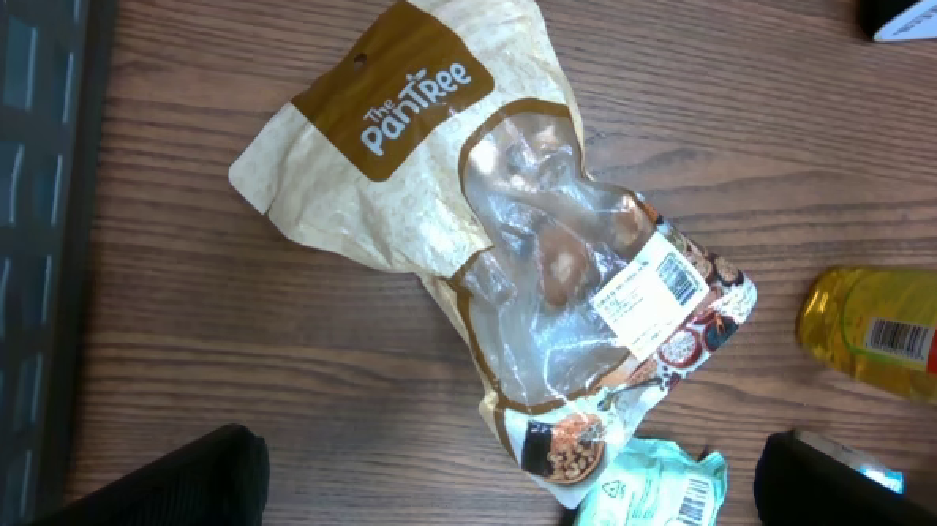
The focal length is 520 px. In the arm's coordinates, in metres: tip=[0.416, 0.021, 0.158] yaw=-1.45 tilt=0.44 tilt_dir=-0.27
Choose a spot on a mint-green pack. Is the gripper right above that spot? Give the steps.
Mint-green pack: at (654, 499)
Spot straight below the gripper: (447, 324)
Gap right in the picture ≈ 0.103 m
Gap up in the picture ≈ -0.088 m
Picture right, in the arm's axes = (cos(yaw), sin(yaw)) = (cos(-1.45), sin(-1.45)) = (0.121, -0.993)
Picture up, in the arm's axes = (-sin(yaw), cos(yaw)) = (0.993, 0.121)
Move = gap right * picture right + gap up * picture up = 0.103 * (0.121, -0.993) + (-0.088) * (0.993, 0.121) = (-0.075, -0.113) m
Goal = tip + move = (0.416, 0.021) + (-0.075, -0.113) = (0.341, -0.092) m
Distance to move = sqrt((-0.075)^2 + (-0.113)^2) = 0.136 m
Lined up (within 0.02 m)? 0.136 >= 0.02, so no
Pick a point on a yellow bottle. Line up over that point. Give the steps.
Yellow bottle: at (907, 327)
Spot straight below the gripper: (447, 324)
Gap right in the picture ≈ 0.201 m
Gap up in the picture ≈ 0.005 m
Picture right, in the arm's axes = (cos(yaw), sin(yaw)) = (cos(-1.45), sin(-1.45)) = (0.121, -0.993)
Picture up, in the arm's axes = (-sin(yaw), cos(yaw)) = (0.993, 0.121)
Move = gap right * picture right + gap up * picture up = 0.201 * (0.121, -0.993) + 0.005 * (0.993, 0.121) = (0.029, -0.199) m
Goal = tip + move = (0.416, 0.021) + (0.029, -0.199) = (0.445, -0.178) m
Distance to move = sqrt(0.029^2 + (-0.199)^2) = 0.201 m
Lined up before the move (within 0.02 m)? 0.201 >= 0.02, so no
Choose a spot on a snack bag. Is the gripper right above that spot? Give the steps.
Snack bag: at (413, 168)
Spot straight below the gripper: (447, 324)
Gap right in the picture ≈ -0.017 m
Gap up in the picture ≈ 0.069 m
Picture right, in the arm's axes = (cos(yaw), sin(yaw)) = (cos(-1.45), sin(-1.45)) = (0.121, -0.993)
Picture up, in the arm's axes = (-sin(yaw), cos(yaw)) = (0.993, 0.121)
Move = gap right * picture right + gap up * picture up = -0.017 * (0.121, -0.993) + 0.069 * (0.993, 0.121) = (0.066, 0.025) m
Goal = tip + move = (0.416, 0.021) + (0.066, 0.025) = (0.482, 0.046) m
Distance to move = sqrt(0.066^2 + 0.025^2) = 0.071 m
Lined up (within 0.02 m)? 0.071 >= 0.02, so no
